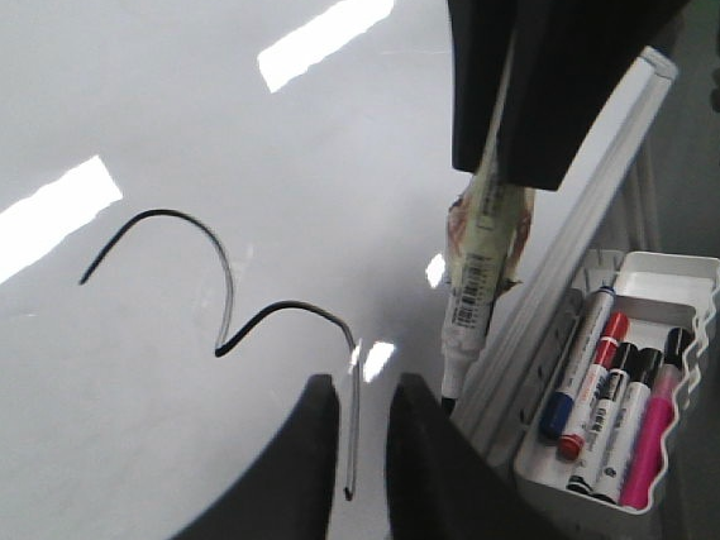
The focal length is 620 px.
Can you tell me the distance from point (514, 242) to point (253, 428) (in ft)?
0.39

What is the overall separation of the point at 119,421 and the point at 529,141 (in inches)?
6.51

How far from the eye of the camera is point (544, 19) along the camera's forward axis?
0.16 meters

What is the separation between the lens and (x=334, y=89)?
0.35 meters

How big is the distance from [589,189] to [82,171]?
11.59 inches

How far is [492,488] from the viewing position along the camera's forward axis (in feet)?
0.26

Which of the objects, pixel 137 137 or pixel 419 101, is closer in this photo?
pixel 137 137

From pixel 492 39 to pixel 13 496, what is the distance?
202mm

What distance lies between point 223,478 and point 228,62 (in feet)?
0.68

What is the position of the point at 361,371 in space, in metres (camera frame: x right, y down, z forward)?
(0.001, 0.043, 0.269)

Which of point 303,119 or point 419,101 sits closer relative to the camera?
point 303,119

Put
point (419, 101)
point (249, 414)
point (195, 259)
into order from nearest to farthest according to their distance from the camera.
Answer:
point (249, 414) → point (195, 259) → point (419, 101)

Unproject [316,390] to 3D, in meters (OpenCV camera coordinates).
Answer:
(-0.007, 0.020, 0.105)

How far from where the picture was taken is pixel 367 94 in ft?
1.17

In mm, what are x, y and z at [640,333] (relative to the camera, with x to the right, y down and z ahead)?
(219, 49, 491)

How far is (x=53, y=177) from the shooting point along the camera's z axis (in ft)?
0.83

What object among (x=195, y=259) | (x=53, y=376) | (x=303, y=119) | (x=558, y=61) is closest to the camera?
(x=558, y=61)

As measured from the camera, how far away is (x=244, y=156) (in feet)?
0.98

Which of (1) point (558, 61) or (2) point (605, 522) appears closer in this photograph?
(1) point (558, 61)

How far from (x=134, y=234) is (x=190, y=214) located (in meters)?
0.03

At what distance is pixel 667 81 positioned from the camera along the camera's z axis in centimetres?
50.9

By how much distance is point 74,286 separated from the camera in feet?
0.78

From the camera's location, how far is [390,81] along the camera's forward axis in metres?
0.37
